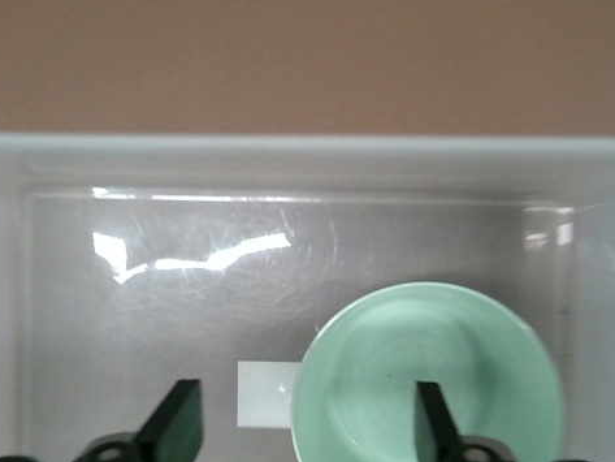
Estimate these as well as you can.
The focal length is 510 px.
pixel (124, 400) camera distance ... 0.277 m
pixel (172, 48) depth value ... 0.273 m
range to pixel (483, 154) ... 0.170 m
